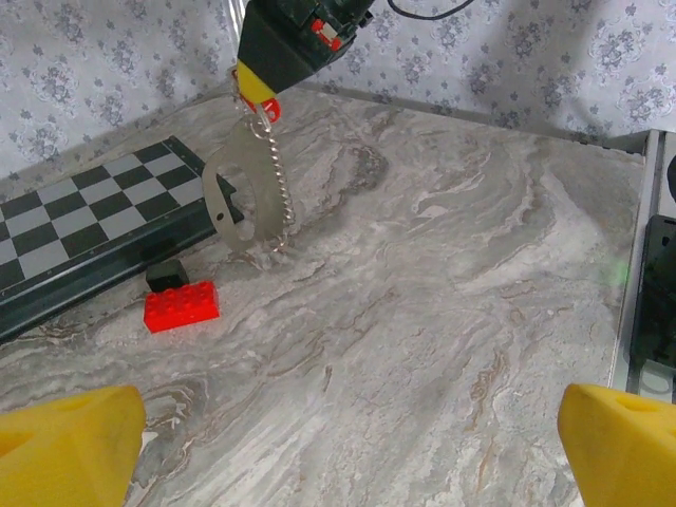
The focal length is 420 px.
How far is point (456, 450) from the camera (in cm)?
29.0
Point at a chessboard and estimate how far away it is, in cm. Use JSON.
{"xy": [88, 231], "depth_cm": 42.9}
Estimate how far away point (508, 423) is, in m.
0.302
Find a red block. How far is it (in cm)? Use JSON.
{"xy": [172, 308], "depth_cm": 37.3}
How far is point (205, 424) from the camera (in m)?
0.316
